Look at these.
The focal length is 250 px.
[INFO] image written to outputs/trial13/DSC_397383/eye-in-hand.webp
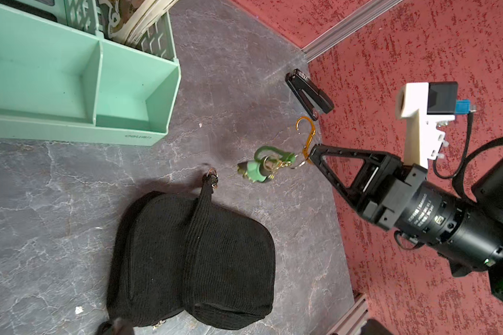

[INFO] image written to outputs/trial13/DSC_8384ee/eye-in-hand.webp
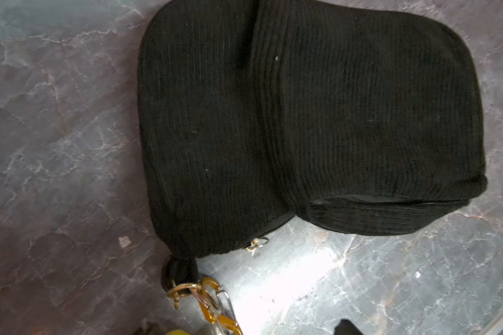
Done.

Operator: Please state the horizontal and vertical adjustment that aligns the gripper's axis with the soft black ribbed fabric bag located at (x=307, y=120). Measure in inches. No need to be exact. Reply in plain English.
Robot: Correction is 2 inches to the right and 2 inches up.
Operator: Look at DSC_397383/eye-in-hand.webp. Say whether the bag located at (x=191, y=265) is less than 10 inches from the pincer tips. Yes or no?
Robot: yes
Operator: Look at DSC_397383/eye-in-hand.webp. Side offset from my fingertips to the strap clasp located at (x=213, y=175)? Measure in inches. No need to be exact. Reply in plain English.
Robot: Around 2 inches to the left.
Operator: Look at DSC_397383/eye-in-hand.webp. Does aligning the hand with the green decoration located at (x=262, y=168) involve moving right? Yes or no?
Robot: yes
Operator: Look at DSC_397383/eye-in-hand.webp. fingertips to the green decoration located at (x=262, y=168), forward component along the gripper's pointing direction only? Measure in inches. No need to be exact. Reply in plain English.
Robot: 9 inches ahead.
